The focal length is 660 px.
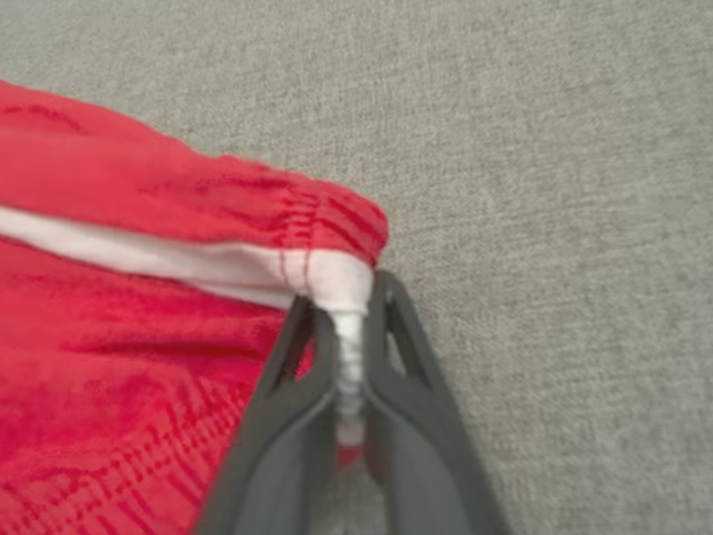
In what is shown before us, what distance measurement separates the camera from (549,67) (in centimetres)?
14.5

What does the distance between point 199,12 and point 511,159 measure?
123mm

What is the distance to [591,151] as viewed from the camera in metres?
0.129

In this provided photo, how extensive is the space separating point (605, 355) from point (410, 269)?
37mm

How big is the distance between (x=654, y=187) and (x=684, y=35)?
1.70 inches

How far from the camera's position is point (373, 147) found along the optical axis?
145mm

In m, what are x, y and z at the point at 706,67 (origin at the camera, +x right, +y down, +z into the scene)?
(0.071, -0.041, 0.134)

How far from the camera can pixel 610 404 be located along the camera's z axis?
0.103 m

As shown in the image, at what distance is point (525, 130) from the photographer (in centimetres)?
13.7

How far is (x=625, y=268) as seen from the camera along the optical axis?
0.114m

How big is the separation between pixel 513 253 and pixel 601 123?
35mm

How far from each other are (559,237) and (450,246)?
0.065 feet

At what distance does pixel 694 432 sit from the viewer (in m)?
0.098

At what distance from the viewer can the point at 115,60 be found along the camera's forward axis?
203mm

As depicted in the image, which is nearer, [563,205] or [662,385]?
[662,385]

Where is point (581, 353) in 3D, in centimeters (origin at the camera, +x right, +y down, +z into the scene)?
(3.6, 1.4, 10.8)

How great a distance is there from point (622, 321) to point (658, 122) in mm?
45

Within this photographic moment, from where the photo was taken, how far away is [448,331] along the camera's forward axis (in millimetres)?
116

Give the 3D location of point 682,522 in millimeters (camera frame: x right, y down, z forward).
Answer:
(45, 35, 92)
